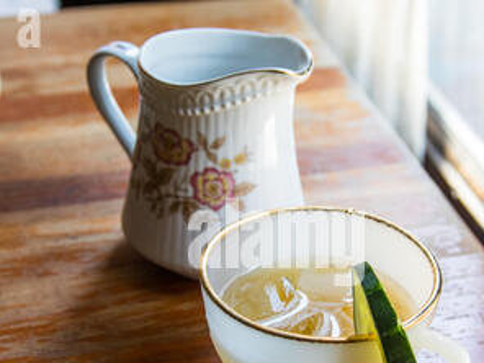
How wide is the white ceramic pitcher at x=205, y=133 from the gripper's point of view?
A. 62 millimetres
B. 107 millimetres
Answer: B
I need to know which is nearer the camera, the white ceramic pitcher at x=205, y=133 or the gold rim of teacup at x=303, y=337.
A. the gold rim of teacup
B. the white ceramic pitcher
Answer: A
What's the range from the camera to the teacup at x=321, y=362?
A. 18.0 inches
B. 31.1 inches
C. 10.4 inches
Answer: A
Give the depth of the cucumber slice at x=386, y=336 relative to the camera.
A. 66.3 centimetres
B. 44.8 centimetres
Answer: B
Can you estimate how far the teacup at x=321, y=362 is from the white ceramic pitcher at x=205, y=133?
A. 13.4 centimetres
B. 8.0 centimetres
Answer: A
